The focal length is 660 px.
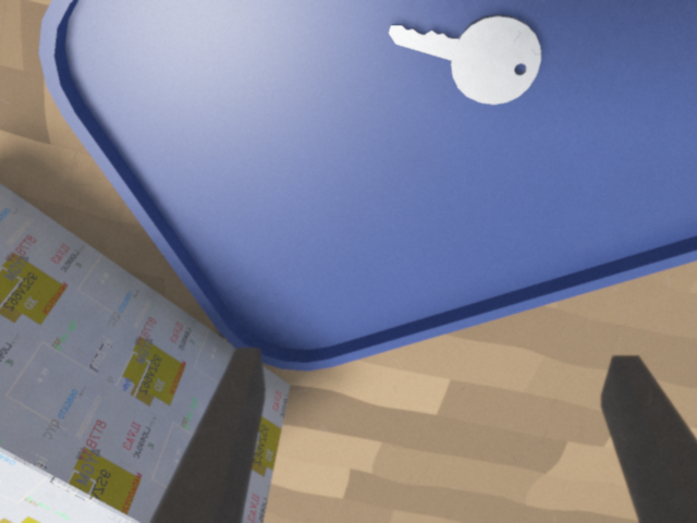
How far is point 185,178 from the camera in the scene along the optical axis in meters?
0.25

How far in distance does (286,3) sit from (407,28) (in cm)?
3.9

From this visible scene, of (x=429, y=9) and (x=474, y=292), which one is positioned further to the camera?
(x=474, y=292)

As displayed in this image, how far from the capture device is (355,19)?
0.21 m

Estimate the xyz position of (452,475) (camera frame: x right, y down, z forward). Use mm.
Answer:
(53, 109, 336)

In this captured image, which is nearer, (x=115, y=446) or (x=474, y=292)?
(x=115, y=446)

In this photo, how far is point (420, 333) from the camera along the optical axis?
0.883 ft

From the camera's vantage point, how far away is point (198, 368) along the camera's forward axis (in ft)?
0.89

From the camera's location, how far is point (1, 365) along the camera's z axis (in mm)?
212

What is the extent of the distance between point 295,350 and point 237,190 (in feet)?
0.26

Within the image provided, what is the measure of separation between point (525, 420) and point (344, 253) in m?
0.13

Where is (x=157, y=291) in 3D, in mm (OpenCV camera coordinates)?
(-81, 13, 281)

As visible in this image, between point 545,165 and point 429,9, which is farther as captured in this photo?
point 545,165

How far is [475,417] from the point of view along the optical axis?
1.021ft

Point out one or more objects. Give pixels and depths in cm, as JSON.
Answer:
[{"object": "tray", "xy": [423, 182], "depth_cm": 23.9}, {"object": "key", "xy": [482, 56], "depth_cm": 20.8}, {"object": "box", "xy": [46, 373], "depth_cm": 22.1}]

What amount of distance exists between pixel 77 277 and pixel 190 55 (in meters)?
0.10

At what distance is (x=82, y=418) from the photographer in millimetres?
221

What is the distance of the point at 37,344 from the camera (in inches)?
8.87
